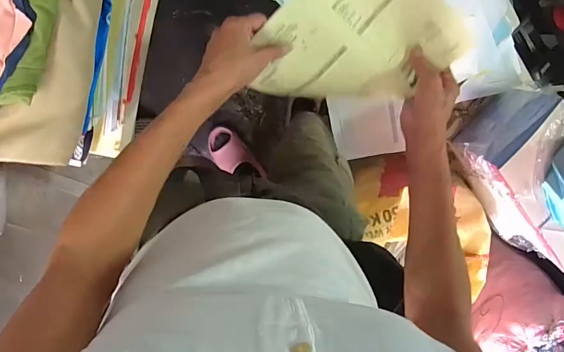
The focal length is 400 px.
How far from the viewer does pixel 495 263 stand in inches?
42.17

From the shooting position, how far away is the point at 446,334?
39.4 cm

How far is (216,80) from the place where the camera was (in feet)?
1.320

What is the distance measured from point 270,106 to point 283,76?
0.859m

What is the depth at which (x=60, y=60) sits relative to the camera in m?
0.287

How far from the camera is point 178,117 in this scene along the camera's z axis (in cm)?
38.9

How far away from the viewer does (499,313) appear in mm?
917

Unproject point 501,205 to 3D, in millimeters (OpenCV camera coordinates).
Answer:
(560, 63, 895)

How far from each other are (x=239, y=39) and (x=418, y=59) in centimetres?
25.0

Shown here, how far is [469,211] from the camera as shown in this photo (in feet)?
2.844

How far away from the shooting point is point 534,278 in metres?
0.937

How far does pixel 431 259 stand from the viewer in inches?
17.77

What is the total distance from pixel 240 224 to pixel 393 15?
13.25 inches

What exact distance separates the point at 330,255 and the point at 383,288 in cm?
11.8

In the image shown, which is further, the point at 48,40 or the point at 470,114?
the point at 470,114

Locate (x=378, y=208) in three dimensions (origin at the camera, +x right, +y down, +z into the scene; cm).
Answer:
(20.1, 6.5, 80.3)

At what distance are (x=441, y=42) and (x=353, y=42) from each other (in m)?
0.120

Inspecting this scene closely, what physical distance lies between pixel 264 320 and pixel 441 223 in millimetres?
304

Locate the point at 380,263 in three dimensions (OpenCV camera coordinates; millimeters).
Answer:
(123, 108, 474)
